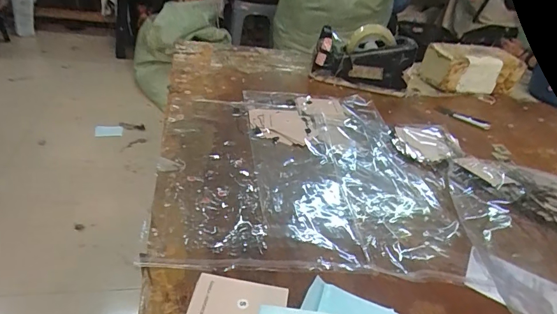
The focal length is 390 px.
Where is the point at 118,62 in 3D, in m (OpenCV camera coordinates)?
(-0.746, -0.437, 1.821)

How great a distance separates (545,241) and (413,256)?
172 mm

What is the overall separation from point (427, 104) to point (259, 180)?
1.515ft

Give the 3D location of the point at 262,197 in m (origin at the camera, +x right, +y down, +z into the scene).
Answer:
(-0.019, 0.049, 0.473)

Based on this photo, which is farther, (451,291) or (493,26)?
(493,26)

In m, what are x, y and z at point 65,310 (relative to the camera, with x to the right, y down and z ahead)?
(-0.580, 0.417, 1.065)

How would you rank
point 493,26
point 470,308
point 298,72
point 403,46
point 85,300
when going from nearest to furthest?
point 470,308 < point 403,46 < point 298,72 < point 85,300 < point 493,26

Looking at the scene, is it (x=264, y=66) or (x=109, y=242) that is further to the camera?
(x=109, y=242)

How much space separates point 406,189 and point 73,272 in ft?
3.29

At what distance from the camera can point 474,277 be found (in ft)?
1.39

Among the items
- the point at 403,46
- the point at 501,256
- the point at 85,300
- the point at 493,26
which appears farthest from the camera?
the point at 493,26

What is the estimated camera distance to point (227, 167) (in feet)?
1.70

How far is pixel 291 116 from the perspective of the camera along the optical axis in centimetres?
65.9

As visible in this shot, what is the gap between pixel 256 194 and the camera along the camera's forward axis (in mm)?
474

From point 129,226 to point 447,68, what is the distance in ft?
3.40

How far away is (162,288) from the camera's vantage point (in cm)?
35.7

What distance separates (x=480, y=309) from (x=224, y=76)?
0.55 metres

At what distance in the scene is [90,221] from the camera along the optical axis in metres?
1.26

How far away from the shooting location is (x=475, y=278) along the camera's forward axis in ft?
1.39

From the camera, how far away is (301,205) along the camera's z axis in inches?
18.40

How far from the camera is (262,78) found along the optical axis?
774mm

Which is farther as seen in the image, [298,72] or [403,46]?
[298,72]

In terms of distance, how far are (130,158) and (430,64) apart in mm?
1150
